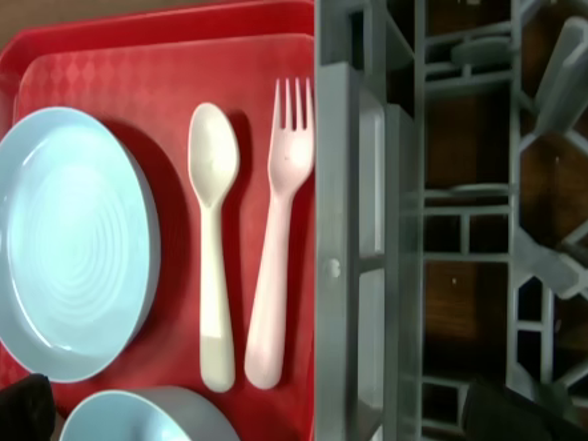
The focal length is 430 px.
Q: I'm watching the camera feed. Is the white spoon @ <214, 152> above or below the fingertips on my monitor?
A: above
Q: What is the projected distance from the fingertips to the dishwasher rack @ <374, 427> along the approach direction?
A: 2.3 centimetres
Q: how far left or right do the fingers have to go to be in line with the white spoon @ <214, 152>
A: 2.5 centimetres to the left
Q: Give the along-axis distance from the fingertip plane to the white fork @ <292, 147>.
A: 14.3 centimetres
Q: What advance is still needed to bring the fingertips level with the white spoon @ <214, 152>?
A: 16.2 centimetres
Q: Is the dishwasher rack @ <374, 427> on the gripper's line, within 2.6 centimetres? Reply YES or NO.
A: NO
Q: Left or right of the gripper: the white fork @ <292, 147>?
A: right
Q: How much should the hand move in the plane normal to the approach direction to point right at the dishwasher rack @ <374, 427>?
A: 3.5 centimetres to the right and 3.5 centimetres down
